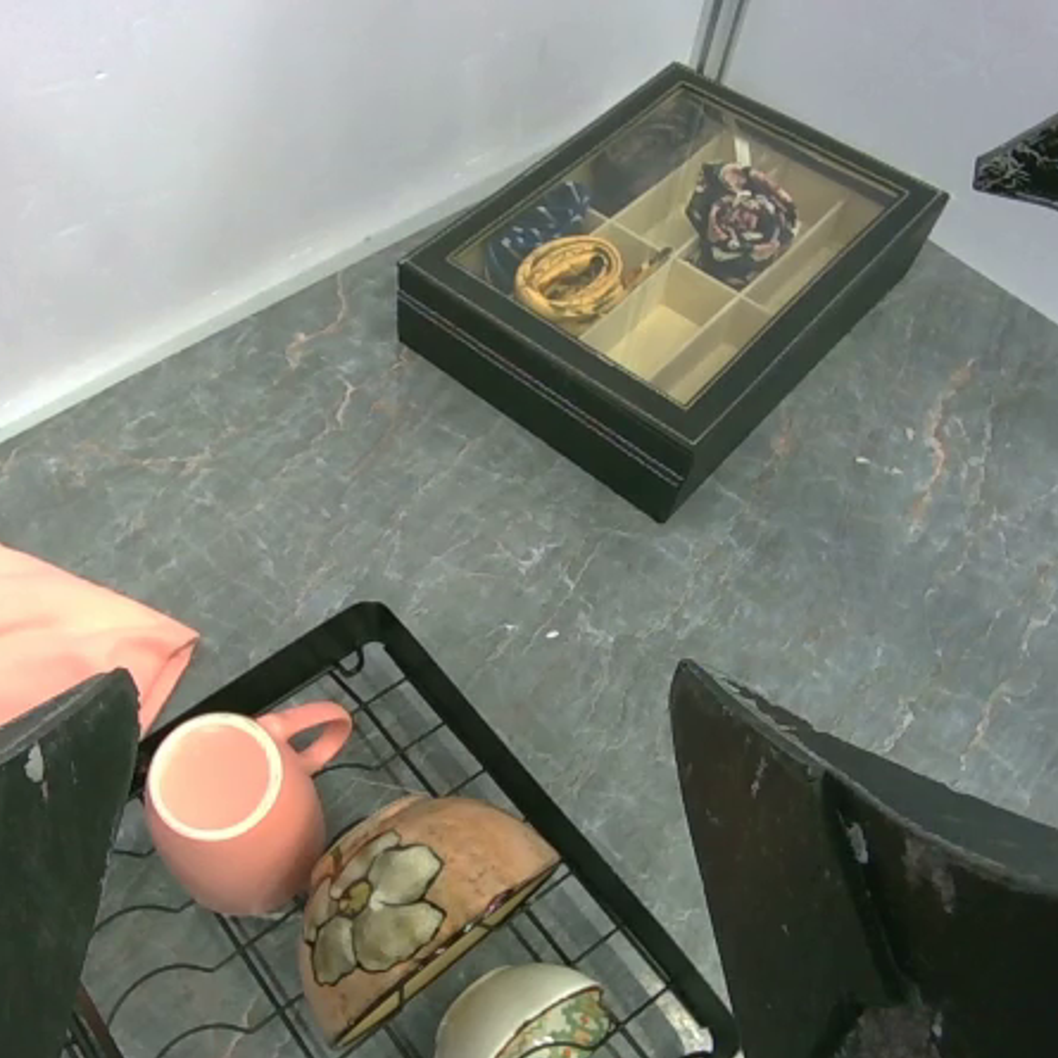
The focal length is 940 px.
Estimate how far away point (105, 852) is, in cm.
13.5
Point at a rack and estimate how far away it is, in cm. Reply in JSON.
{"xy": [227, 1056], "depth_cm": 44.9}
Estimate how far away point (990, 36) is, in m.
0.704
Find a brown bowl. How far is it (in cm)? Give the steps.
Position in the image: (429, 873)
Opposite edges: (302, 981), (501, 811)
Size in pixels = sqrt((501 - 302)^2 + (981 - 811)^2) = 262 px
Real size: about 10.9 cm
Distance = focal length * real size / size in pixels = 940 * 10.9 / 262 = 39.1 cm
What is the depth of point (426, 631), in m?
0.585
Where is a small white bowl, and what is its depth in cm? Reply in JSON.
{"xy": [512, 1035], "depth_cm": 38.4}
